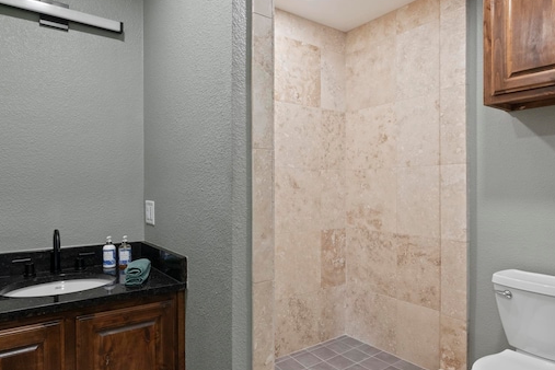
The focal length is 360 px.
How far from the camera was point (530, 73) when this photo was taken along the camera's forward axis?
5.99ft

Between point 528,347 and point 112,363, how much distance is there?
2.02 m

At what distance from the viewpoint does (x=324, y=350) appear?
2.96 metres

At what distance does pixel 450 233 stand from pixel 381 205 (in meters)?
0.65

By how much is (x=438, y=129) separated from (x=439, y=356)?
5.12ft

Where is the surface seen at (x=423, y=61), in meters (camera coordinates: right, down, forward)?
(1.06, -0.90, 2.73)

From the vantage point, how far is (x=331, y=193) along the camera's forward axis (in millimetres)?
3137

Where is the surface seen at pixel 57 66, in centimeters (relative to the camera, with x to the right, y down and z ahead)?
(-120, -65, 190)

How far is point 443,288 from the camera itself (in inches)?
97.3

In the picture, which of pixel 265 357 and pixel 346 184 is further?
pixel 346 184

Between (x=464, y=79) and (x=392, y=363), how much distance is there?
2061mm

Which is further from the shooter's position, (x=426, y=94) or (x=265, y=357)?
(x=426, y=94)

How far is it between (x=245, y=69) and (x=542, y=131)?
5.57 ft

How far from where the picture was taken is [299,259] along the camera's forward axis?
2.91 meters

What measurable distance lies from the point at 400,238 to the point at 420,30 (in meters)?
1.56

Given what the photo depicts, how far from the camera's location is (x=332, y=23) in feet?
10.1

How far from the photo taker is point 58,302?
1414 mm

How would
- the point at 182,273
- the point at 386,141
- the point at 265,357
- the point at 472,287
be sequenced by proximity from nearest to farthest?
the point at 265,357, the point at 182,273, the point at 472,287, the point at 386,141

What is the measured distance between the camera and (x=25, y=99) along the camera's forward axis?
1819 mm

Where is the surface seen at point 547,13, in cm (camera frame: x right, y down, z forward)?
(125, -80, 177)

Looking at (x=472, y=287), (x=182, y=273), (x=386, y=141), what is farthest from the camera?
(x=386, y=141)

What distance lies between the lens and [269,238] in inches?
57.2
